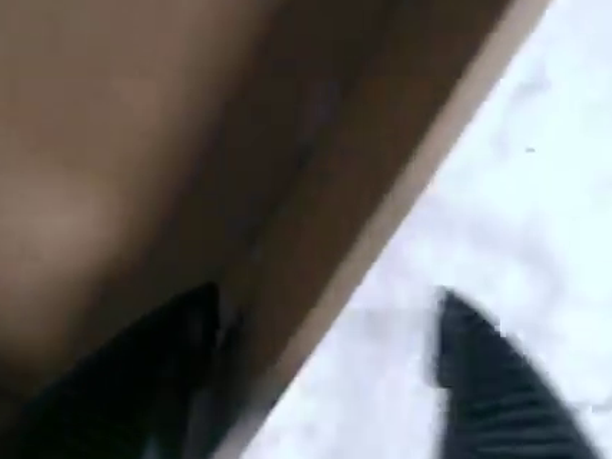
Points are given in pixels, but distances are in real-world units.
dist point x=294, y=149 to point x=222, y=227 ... 1.0 inches
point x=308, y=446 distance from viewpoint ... 6.8 inches
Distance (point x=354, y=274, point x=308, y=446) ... 3.5 inches
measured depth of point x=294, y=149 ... 5.9 inches
